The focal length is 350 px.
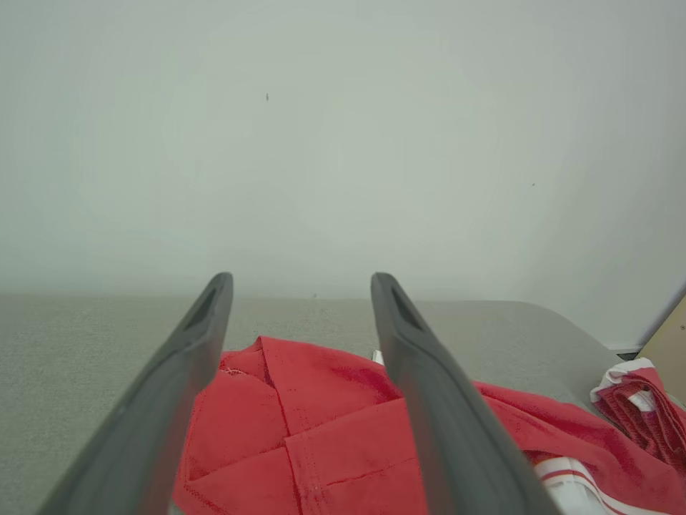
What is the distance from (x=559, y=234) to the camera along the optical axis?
0.846m

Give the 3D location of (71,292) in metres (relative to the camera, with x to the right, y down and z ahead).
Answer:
(-0.413, 0.055, 0.482)

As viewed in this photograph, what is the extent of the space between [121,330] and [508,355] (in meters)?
0.471

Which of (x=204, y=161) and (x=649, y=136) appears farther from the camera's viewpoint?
(x=649, y=136)

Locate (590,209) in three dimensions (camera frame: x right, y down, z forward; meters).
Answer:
(0.554, -0.108, 0.847)

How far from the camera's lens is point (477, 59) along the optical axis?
1.858 feet

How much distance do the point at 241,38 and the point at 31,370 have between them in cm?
43.2

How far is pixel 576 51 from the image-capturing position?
0.632 m

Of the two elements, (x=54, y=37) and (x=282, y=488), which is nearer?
(x=282, y=488)

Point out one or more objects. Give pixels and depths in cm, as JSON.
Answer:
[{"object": "red cloth", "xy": [306, 408], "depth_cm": 29.2}]

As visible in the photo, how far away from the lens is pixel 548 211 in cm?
79.7

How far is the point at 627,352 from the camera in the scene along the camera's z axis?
1.242 metres

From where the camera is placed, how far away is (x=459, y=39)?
54.0 cm

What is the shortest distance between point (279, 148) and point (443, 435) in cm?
49.6

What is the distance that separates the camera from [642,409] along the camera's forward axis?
0.389 metres

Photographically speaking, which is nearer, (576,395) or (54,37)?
(54,37)

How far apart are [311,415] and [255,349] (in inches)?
3.65

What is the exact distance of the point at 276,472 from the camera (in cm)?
23.0
